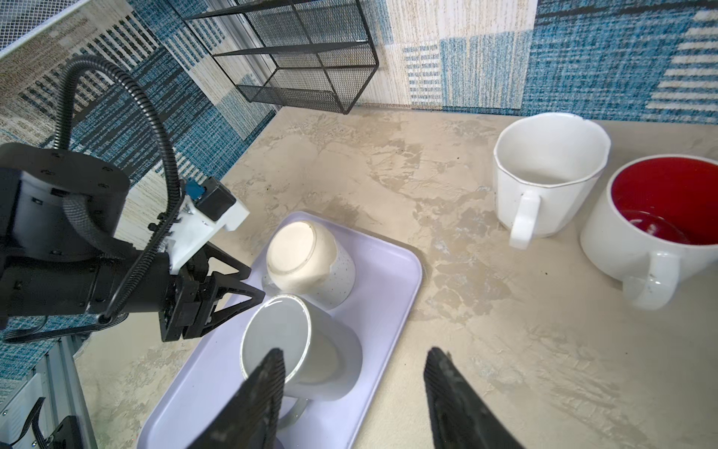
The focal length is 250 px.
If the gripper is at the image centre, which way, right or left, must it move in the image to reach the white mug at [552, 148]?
Right.
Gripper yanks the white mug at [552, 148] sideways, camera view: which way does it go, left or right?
Left.
